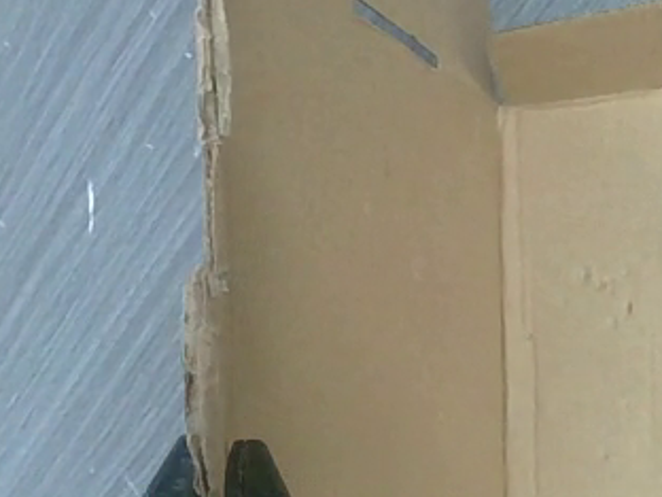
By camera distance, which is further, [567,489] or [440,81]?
[567,489]

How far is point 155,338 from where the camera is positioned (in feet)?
1.229

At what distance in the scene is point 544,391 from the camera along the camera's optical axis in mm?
307

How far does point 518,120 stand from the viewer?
314mm

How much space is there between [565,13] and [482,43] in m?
0.035

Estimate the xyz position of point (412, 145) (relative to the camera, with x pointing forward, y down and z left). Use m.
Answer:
(0.256, -0.030, -0.023)

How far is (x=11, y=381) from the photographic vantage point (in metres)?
0.403

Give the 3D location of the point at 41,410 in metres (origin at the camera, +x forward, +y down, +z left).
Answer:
(0.397, 0.080, 0.144)

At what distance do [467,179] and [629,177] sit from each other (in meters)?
0.058

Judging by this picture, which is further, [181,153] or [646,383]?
[181,153]

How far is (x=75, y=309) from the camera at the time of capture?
39.0cm

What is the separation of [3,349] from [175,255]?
11.3 cm

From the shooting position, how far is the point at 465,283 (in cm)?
28.4

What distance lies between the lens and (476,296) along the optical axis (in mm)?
292

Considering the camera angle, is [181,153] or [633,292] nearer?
[633,292]

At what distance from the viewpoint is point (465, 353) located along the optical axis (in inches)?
11.09

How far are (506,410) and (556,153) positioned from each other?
0.304ft

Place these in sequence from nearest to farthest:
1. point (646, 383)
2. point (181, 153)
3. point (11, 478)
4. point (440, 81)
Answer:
point (440, 81) < point (646, 383) < point (181, 153) < point (11, 478)

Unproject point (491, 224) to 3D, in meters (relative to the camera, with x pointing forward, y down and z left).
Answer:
(0.305, -0.008, -0.055)

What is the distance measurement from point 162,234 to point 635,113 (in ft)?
0.641

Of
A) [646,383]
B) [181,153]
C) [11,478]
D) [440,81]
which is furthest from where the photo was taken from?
[11,478]

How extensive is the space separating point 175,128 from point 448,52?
14.1cm

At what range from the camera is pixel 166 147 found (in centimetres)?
37.6
